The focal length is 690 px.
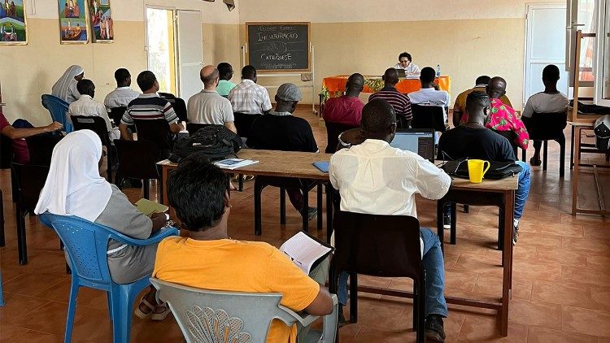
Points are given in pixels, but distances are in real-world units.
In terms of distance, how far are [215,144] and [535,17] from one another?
9.47 m

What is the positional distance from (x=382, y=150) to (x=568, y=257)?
2.15 metres

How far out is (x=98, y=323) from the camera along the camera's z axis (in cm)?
354

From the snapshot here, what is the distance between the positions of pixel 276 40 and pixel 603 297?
9873 mm

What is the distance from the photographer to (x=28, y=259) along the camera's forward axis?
4574mm

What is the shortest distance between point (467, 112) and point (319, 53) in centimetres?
941

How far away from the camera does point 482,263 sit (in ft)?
14.3

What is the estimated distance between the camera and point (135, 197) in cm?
627

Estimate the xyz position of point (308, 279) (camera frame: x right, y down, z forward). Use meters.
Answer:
(0.01, 0.32, 2.05)

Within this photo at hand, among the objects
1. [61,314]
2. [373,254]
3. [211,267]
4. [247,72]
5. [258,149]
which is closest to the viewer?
[211,267]

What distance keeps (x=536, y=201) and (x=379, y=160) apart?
11.3ft

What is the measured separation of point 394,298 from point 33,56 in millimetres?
6744

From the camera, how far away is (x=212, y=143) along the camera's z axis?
4.15 meters

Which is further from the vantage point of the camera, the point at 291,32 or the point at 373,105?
the point at 291,32

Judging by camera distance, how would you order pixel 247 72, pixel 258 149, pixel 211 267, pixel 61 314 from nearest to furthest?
1. pixel 211 267
2. pixel 61 314
3. pixel 258 149
4. pixel 247 72

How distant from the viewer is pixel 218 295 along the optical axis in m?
1.99

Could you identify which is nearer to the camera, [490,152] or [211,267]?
[211,267]

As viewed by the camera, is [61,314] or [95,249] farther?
[61,314]

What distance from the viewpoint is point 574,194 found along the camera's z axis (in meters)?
5.41

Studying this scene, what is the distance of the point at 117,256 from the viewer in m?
3.00

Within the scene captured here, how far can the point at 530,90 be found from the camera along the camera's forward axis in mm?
12359

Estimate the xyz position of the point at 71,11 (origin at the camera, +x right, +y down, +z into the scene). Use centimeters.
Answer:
(-315, -216, 937)

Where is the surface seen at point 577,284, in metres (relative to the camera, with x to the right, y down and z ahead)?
(1.56, 0.65, 3.97)
